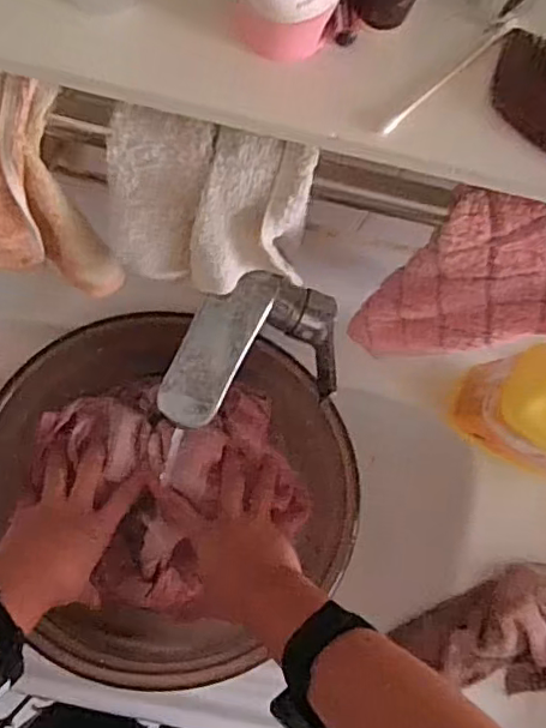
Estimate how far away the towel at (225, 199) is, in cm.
36.8
